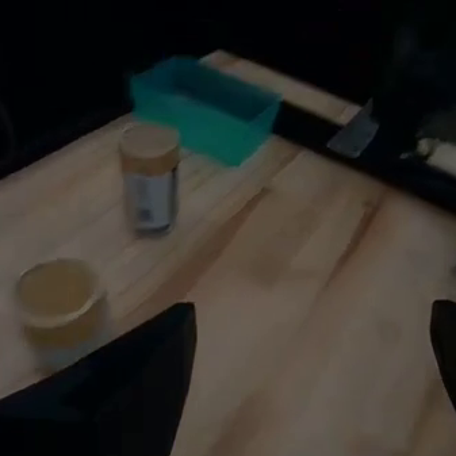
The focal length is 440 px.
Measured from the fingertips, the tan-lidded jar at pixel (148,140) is 371 mm away.
